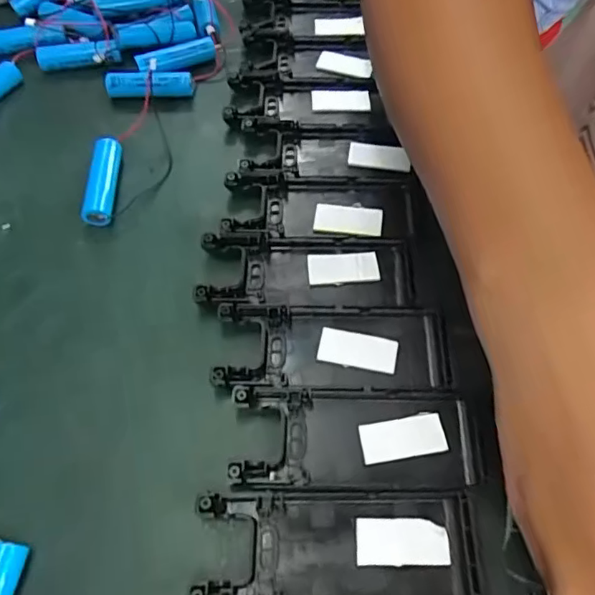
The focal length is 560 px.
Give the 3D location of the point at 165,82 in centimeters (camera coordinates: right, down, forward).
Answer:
(-7.7, -12.7, 32.4)

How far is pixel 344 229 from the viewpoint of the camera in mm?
283

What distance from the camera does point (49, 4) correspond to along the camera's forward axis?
358 millimetres

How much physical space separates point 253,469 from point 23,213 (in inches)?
7.19

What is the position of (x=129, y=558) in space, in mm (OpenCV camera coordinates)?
(-62, 97, 219)

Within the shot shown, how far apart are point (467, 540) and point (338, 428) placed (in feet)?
0.208

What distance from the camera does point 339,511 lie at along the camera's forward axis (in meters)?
0.223

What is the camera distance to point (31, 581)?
217 millimetres

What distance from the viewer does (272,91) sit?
1.087 ft

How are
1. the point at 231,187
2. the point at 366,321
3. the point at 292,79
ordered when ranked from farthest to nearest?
the point at 292,79 → the point at 231,187 → the point at 366,321

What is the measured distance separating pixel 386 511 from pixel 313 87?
0.785 ft

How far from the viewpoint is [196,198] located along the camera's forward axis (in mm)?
300

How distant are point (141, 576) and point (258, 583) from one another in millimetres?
43

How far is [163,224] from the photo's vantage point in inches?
11.53

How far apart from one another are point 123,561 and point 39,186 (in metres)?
0.196

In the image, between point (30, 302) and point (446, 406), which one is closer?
point (446, 406)

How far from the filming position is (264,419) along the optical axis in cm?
23.9

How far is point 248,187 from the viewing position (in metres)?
0.291

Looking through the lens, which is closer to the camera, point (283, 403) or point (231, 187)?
point (283, 403)

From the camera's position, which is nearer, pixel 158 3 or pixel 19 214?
pixel 19 214

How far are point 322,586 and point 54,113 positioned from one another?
0.954 ft

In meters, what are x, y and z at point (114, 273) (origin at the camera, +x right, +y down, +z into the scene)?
(-0.090, -0.013, 0.280)

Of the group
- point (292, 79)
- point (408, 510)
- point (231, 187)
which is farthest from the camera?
point (292, 79)
